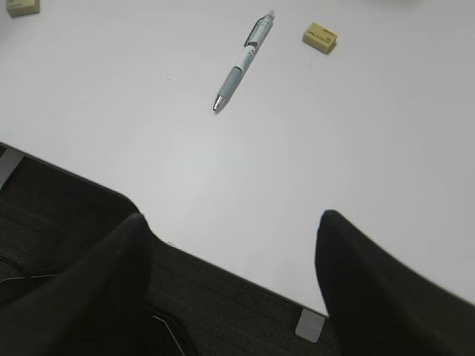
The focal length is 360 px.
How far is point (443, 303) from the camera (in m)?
0.07
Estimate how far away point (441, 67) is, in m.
0.40
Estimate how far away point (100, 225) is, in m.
0.99
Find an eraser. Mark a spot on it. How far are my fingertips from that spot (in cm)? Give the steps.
Where the fingertips would meet: at (235, 240), depth ≈ 12.1 cm
Eraser: at (319, 38), depth ≈ 39.7 cm
Ahead = object depth - fingertip depth = 39.7 - 12.1 = 27.6 cm
Right of the fingertips ≈ 8.9 cm
Down from the fingertips ≈ -16.2 cm
Distance = √(ahead² + right² + down²) = √(27.6² + 8.9² + (-16.2)²) = 33.2 cm
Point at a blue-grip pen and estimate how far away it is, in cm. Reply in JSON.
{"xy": [243, 66], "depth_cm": 38.3}
